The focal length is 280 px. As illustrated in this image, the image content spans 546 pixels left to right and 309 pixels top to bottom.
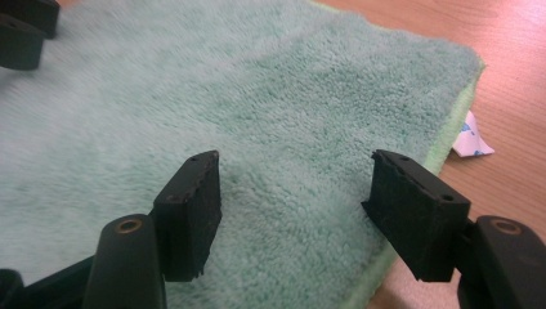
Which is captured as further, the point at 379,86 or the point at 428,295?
the point at 379,86

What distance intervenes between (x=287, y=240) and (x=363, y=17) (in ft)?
0.473

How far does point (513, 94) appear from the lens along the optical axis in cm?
13.4

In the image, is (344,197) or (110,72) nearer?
(344,197)

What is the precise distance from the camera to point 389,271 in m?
0.084

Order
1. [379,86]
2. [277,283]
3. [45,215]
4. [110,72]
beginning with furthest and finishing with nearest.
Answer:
1. [110,72]
2. [379,86]
3. [45,215]
4. [277,283]

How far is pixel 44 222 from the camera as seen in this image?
0.327 feet

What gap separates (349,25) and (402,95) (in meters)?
0.067

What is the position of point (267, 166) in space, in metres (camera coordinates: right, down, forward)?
(-0.002, 0.004, 0.100)

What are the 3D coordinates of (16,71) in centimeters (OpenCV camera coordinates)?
(-14.8, -4.8, 16.1)

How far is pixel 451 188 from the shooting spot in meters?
0.068

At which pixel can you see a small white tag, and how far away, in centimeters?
(471,140), 12.0 centimeters

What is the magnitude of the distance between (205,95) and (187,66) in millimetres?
27

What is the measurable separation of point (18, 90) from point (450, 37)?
24.2cm

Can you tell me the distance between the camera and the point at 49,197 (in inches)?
4.50

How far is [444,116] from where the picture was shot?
0.400 feet

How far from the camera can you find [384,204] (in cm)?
8.4

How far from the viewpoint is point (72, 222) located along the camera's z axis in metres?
0.095
